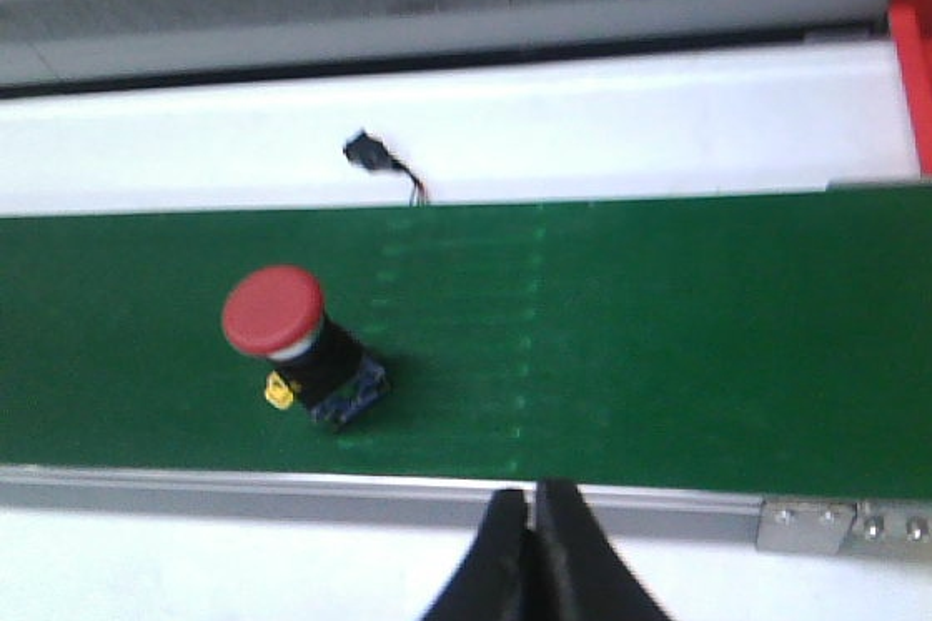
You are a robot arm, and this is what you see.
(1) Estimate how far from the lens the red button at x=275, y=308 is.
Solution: The distance from the camera to the red button at x=275, y=308 is 30.7 cm.
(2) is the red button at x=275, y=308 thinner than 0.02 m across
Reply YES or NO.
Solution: NO
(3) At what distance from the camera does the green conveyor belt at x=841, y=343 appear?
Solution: The depth of the green conveyor belt at x=841, y=343 is 33.1 cm.
